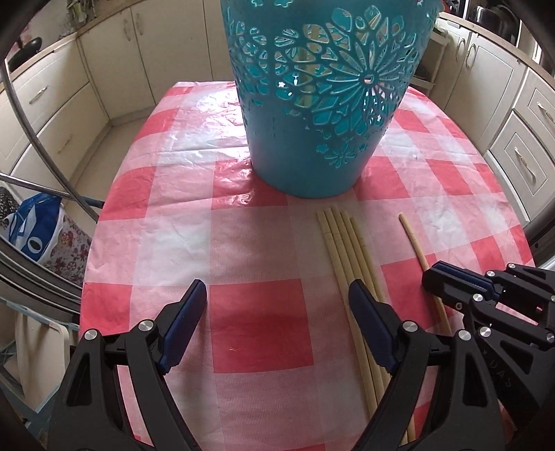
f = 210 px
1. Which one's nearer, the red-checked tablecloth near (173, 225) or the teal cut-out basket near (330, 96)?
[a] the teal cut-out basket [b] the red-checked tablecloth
a
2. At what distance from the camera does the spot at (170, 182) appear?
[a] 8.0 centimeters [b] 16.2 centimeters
b
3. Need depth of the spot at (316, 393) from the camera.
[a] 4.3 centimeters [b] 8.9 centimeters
b
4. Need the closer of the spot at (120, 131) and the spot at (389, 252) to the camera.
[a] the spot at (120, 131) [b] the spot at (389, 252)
b
